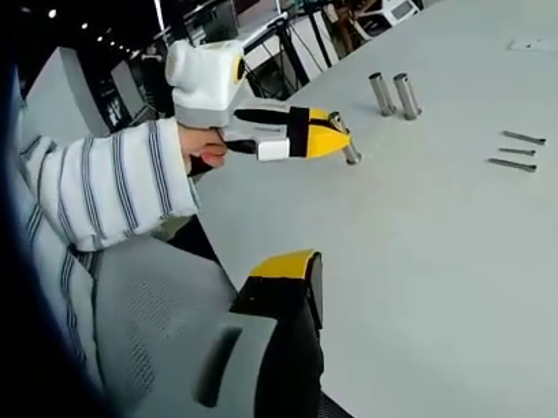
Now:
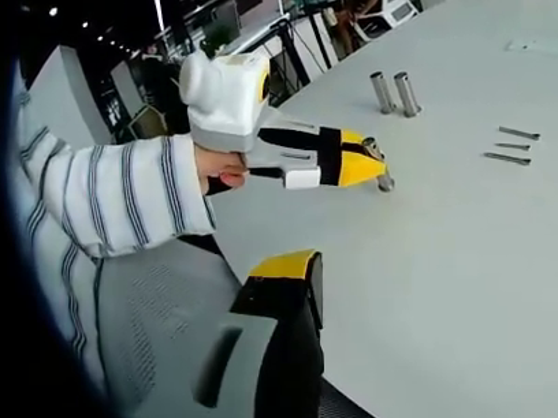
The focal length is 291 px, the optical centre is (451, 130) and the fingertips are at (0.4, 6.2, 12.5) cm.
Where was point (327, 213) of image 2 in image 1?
[324, 211]
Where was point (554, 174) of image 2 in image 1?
out of view
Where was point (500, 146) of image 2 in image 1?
[505, 151]
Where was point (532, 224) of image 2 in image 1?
[538, 233]
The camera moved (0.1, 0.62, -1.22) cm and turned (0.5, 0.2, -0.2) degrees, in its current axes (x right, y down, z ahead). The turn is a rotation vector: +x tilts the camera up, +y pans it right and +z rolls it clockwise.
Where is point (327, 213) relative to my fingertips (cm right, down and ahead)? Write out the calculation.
Match in image 1: (324, 211)
Lens distortion: too large to triangulate
Estimated depth ~ 29.5 cm
Right of the camera ~ -13.9 cm
Down from the camera ~ 9.3 cm
Offset = (right, down, depth) - fingertips = (-13.9, 9.3, 29.5) - (0.4, 6.2, 12.5) = (-14.3, 3.1, 17.0) cm
Is that point where the fingertips would close? no
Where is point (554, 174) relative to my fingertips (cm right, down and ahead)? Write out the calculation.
Match in image 1: out of view, so can't triangulate
Estimated depth ~ 27.5 cm
Right of the camera ~ 10.3 cm
Down from the camera ~ 4.4 cm
Offset = (right, down, depth) - fingertips = (10.3, 4.4, 27.5) - (0.4, 6.2, 12.5) = (9.9, -1.8, 15.0) cm
Is that point where the fingertips would close? no
